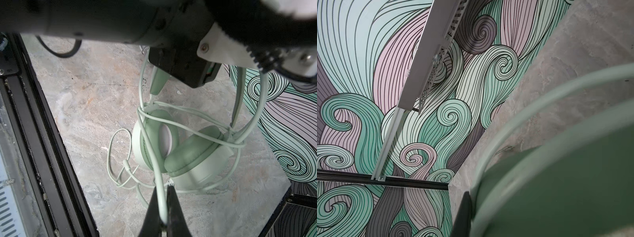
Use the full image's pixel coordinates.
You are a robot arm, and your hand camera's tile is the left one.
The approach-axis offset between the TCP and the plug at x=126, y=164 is 0.22 m.
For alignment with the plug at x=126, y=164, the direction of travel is left.
